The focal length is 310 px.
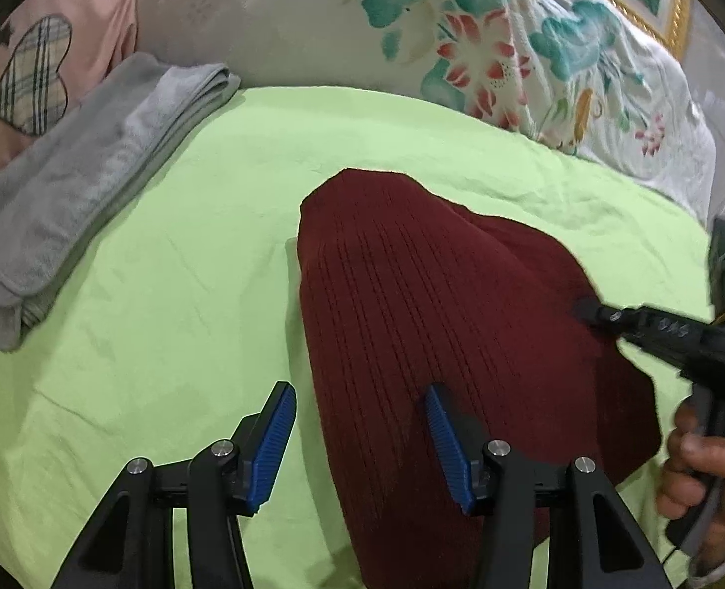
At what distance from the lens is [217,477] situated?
2.33 inches

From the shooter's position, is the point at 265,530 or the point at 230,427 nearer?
the point at 265,530

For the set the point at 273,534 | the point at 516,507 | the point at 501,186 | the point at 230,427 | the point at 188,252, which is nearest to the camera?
the point at 516,507

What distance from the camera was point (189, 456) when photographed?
139 mm

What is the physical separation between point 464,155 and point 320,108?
0.213 metres

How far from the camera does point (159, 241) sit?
23.4 cm

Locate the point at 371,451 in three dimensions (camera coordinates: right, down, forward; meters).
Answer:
(0.004, 0.066, 0.116)

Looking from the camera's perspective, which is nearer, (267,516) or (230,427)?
(267,516)

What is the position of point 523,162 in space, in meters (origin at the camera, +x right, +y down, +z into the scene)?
(0.248, -0.207, 0.392)

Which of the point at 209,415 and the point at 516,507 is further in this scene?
the point at 209,415

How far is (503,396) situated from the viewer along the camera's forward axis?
0.406ft

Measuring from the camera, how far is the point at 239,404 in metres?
0.165

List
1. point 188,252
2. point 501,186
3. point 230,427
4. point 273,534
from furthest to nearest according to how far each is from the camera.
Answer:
point 501,186
point 188,252
point 230,427
point 273,534

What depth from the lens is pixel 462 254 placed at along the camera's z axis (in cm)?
17.0

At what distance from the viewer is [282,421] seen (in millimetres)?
98

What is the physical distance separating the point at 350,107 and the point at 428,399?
0.417 meters

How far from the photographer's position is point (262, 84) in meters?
0.409

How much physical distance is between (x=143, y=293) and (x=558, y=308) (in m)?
0.312

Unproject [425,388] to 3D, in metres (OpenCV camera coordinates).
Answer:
(0.027, 0.040, 0.124)

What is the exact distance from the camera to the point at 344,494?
117 mm

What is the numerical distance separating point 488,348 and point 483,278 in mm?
44

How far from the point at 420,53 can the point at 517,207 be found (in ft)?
0.956

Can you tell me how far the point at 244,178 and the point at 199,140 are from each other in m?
0.123
